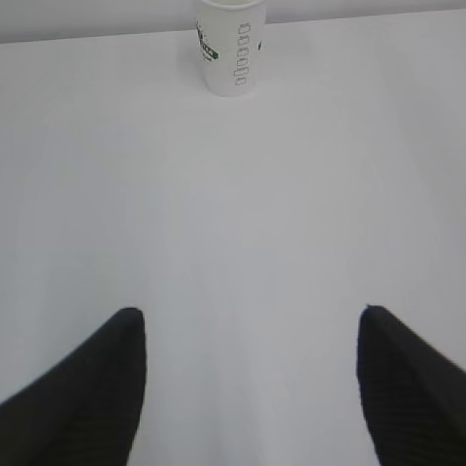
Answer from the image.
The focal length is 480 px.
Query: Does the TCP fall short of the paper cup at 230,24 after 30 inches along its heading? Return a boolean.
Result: false
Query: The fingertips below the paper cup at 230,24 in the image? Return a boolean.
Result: True.
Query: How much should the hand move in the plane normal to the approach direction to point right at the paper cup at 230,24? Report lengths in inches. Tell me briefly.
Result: Jog 0.7 inches left and 3.1 inches up.
